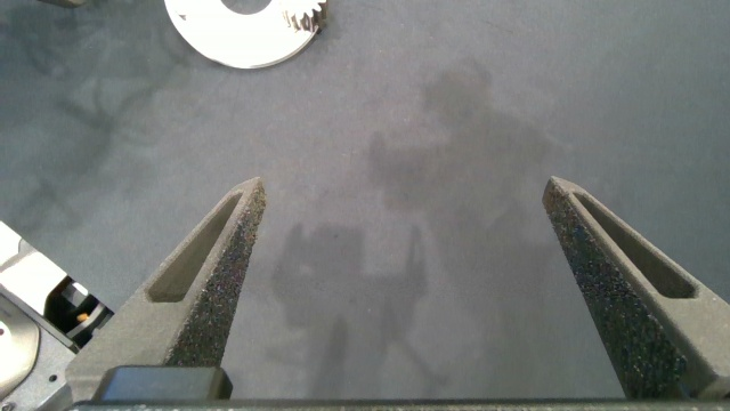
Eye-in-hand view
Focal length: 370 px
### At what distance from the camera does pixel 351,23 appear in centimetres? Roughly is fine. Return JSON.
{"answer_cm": 33}

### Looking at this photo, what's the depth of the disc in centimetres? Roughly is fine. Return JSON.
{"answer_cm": 31}

